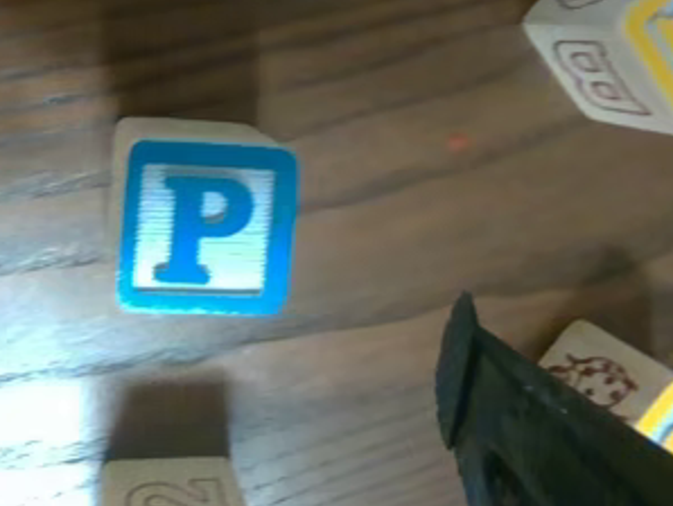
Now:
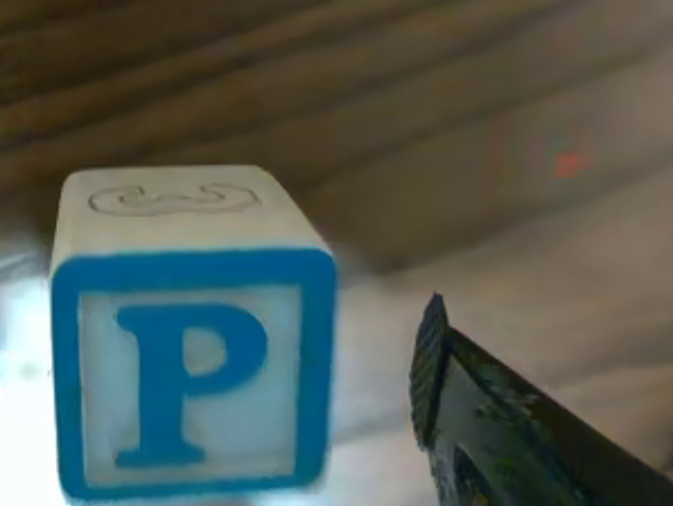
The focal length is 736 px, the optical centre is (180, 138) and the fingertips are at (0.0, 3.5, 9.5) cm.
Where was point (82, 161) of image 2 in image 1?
[129, 112]
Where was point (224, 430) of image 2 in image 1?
[222, 260]
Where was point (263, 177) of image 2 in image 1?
[251, 128]
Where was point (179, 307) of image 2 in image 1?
[202, 178]
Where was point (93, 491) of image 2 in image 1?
[136, 291]
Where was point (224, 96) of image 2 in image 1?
[229, 75]
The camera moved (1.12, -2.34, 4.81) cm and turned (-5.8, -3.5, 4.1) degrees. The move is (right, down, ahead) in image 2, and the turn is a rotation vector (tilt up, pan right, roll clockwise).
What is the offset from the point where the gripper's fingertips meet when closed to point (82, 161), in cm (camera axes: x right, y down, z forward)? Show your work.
Match in image 1: (129, 112)
Lens distortion: small
Corrected for the turn = (129, 112) rotated by (5.8, 3.5, -4.1) degrees = (169, 39)
Shift in y = 39 - 161 = -122 px
Pixels from centre = 39 - 138 = -99 px
Depth = (focal length * move down - pixels from centre * move ahead) / shift = (736 * (-2.34) - (-99) * 4.81) / (-122) = (-1722.24 - (-476.19)) / (-122) = -1246.05 / (-122) = 10.2 cm
Right of the camera = (x - centre x) * depth / focal length = (82 - 180) * 10.2 / 736 = -1.4 cm
Down from the camera = (y - centre y) * depth / focal length = (161 - 138) * 10.2 / 736 = 0.3 cm
Offset = (right, down, depth) - fingertips = (-1.4, 0.3, 10.2) - (0.0, 3.5, 9.5) = (-1.4, -3.2, 0.7) cm
If I closed now, would that point be between the fingertips? no
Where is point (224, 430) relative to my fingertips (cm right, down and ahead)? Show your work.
Match in image 1: (222, 260)
Lens distortion: small
Corrected for the turn = (222, 260) rotated by (5.8, 3.5, -4.1) degrees = (273, 180)
Shift in y = 180 - 430 = -250 px
Pixels from centre = 180 - 138 = 42 px
Depth = (focal length * move down - pixels from centre * move ahead) / shift = (736 * (-2.34) - 42 * 4.81) / (-250) = (-1722.24 - 202.02) / (-250) = -1924.26 / (-250) = 7.7 cm
Right of the camera = (x - centre x) * depth / focal length = (224 - 180) * 7.7 / 736 = 0.5 cm
Down from the camera = (y - centre y) * depth / focal length = (430 - 138) * 7.7 / 736 = 3.1 cm
Offset = (right, down, depth) - fingertips = (0.5, 3.1, 7.7) - (0.0, 3.5, 9.5) = (0.5, -0.4, -1.8) cm
If I closed now, would that point be between the fingertips? maybe
